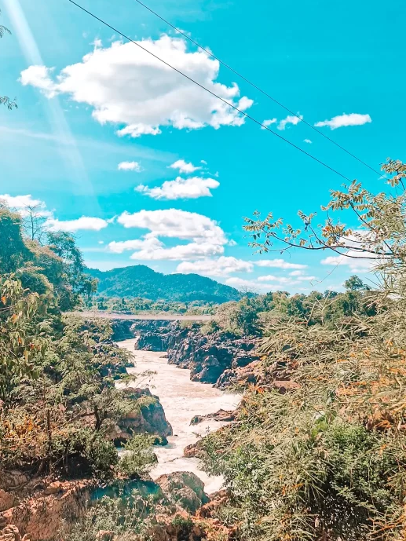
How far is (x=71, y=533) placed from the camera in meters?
6.86

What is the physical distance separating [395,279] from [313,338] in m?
0.90

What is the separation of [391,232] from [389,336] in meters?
0.68

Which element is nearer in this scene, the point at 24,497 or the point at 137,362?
the point at 24,497

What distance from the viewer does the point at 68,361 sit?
1135cm

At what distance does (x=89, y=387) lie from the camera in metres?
10.2

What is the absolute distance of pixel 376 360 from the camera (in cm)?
253

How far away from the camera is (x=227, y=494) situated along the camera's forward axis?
9.22 meters

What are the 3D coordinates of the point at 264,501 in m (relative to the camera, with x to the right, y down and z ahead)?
(0.81, 3.13, 5.48)

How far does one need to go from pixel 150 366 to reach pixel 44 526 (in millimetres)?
31691

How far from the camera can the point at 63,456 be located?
8.49 m

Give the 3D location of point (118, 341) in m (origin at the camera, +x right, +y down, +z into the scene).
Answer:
(-11.61, 9.63, 52.89)

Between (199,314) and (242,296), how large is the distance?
67.3ft

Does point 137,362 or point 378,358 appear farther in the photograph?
point 137,362

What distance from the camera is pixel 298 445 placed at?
3673 millimetres

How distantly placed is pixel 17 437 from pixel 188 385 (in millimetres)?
24856

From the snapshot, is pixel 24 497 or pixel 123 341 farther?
pixel 123 341

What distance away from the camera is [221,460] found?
926 cm

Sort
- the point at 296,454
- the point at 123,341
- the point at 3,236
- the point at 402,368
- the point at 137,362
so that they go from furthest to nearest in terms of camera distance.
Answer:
1. the point at 123,341
2. the point at 137,362
3. the point at 3,236
4. the point at 296,454
5. the point at 402,368

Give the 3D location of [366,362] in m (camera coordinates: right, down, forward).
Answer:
(1.01, 0.58, 2.60)

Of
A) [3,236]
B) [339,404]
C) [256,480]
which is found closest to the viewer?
[339,404]

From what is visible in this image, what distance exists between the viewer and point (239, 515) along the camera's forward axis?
7.15m

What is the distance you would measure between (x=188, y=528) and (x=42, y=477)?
3.13 metres
